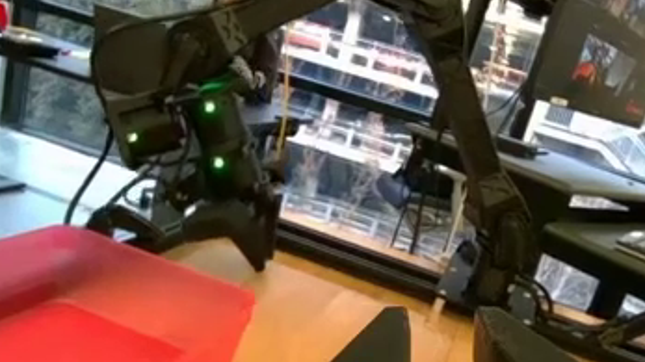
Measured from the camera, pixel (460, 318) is 73.6 cm away.
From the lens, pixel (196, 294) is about 50.4 cm away.
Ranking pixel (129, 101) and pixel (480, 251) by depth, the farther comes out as pixel (480, 251).
